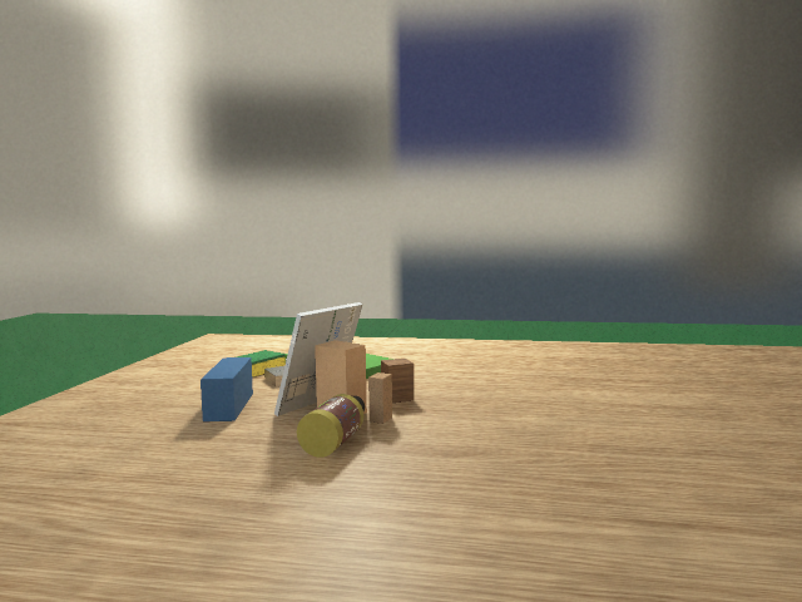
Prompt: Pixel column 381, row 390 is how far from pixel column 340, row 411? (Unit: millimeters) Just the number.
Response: 106

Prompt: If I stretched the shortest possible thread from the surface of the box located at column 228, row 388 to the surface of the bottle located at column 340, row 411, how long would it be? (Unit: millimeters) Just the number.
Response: 146

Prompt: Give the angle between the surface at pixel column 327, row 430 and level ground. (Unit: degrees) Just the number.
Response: 89

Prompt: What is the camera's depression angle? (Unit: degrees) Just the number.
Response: 8

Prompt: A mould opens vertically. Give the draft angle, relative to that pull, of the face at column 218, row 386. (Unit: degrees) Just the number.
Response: 0

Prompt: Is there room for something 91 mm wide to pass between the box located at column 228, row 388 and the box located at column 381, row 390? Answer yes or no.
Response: Yes

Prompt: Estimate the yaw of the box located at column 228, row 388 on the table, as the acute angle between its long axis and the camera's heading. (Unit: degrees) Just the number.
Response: 3

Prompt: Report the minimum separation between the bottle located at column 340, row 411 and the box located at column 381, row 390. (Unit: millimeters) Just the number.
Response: 17

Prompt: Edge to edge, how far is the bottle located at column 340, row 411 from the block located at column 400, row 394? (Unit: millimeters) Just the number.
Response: 105

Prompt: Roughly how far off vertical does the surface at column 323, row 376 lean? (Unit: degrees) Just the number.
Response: 0

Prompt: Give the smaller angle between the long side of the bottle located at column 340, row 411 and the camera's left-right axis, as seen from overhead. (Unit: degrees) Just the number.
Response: 72

